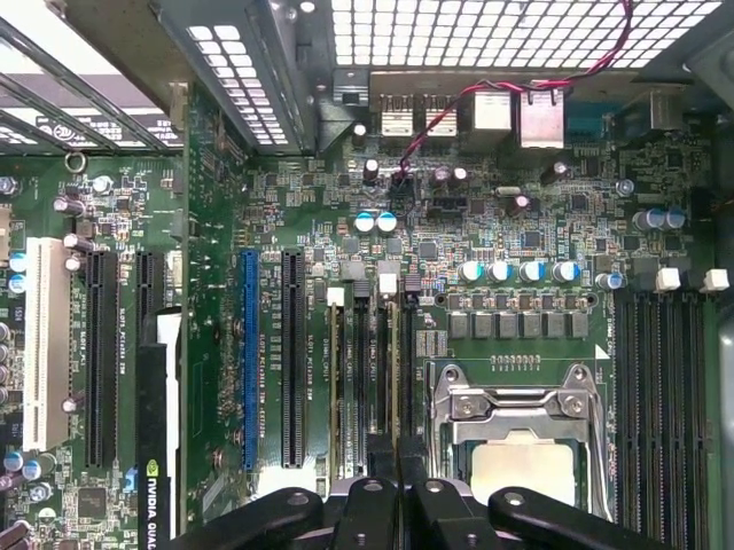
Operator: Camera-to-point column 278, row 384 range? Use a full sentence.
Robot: Measured from the camera, point column 278, row 384 is 19.5 cm away.
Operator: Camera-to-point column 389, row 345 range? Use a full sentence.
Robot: Measured from the camera, point column 389, row 345 is 19.5 cm away.
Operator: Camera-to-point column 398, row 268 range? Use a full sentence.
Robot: Measured from the camera, point column 398, row 268 is 19.4 cm away.
